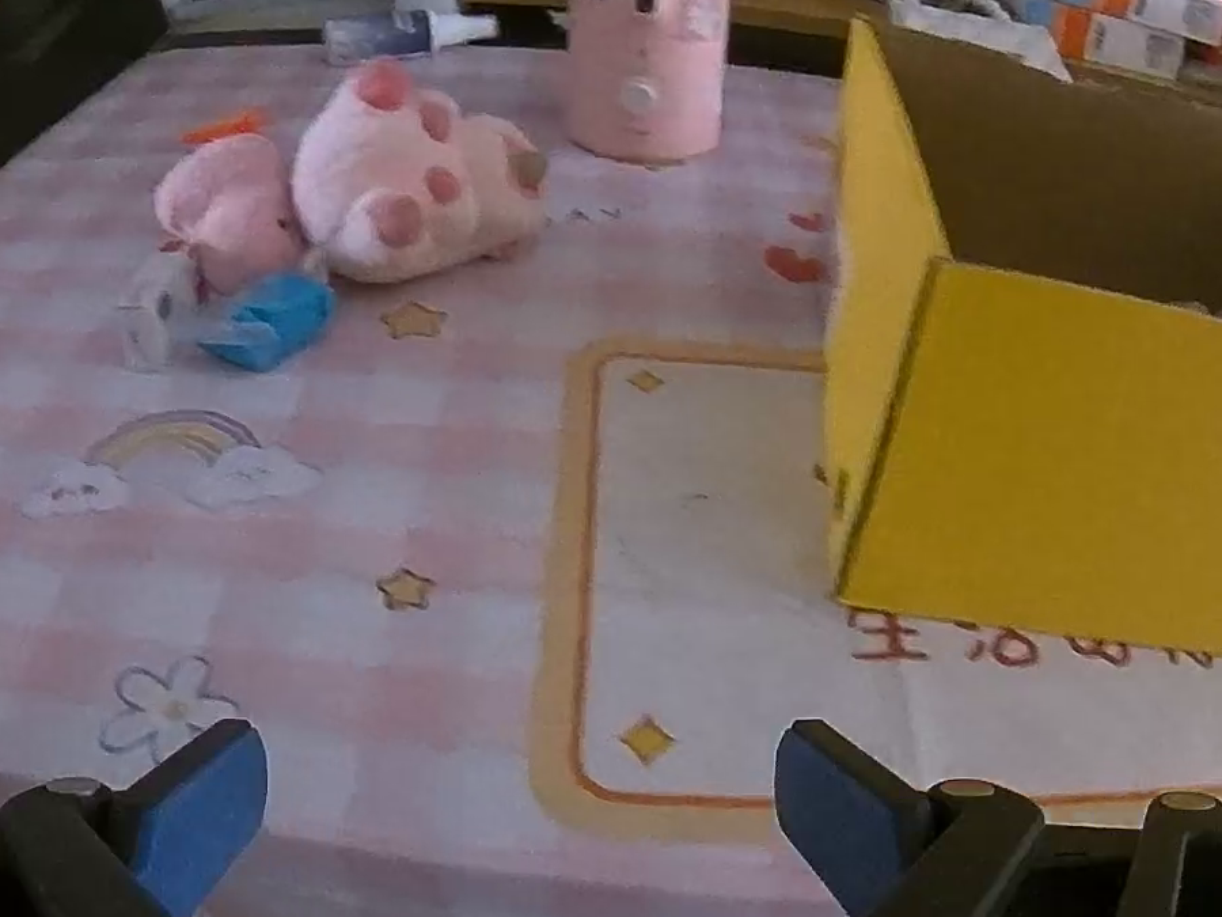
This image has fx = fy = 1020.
How wide is the pink plush pig @ (412, 184) from the gripper's point of view? Answer in a sentence.
It's about 101 mm across.

Which is further off, the yellow box @ (1052, 447) or the pink plush pig @ (412, 184)? Answer in a sentence.
The pink plush pig is further away.

